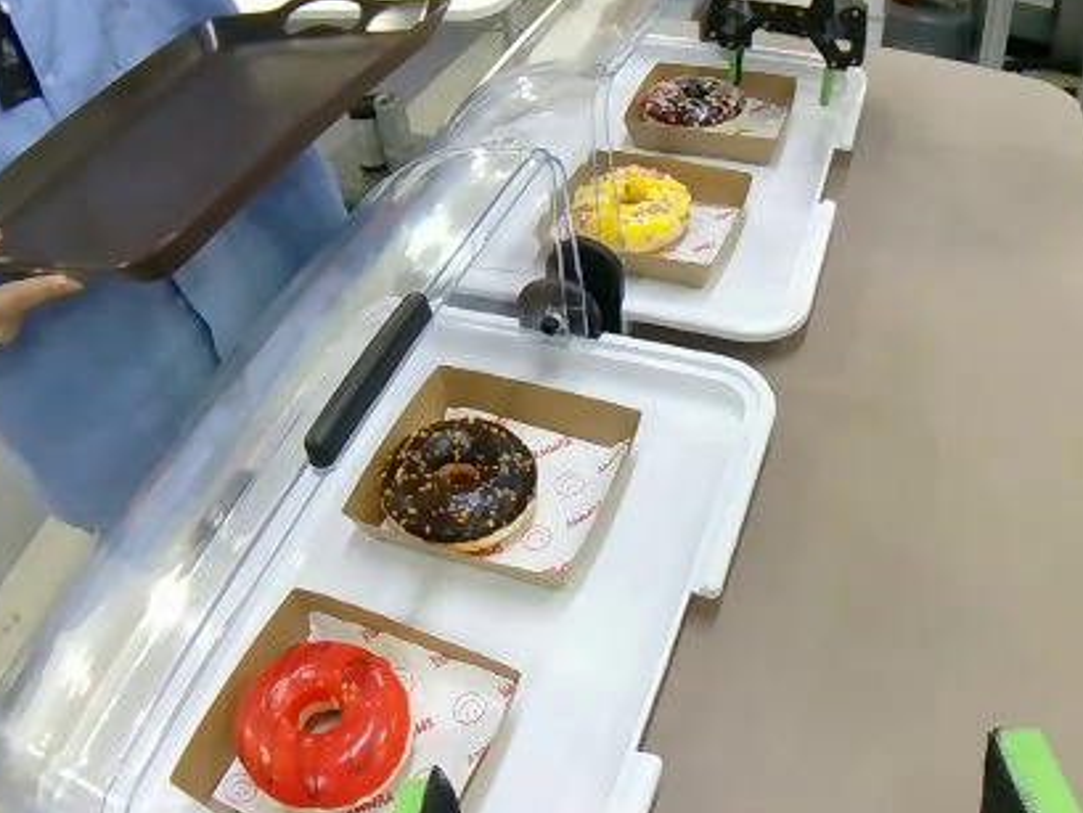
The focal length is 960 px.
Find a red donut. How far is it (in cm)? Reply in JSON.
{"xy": [324, 716], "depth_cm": 45.6}
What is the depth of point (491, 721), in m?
0.477
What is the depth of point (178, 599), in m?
0.314
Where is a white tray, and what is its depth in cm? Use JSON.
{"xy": [560, 798], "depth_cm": 45.2}
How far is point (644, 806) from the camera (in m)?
0.431
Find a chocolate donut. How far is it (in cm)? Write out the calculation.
Pixel: (459, 491)
Edge pixels: (382, 485), (536, 485)
Size in pixels = 536 − 382 = 154 px
Real size ≈ 9.0 cm
Distance from the camera = focal length × real size ÷ size in pixels = 960 × 9.0 ÷ 154 = 56.1 cm
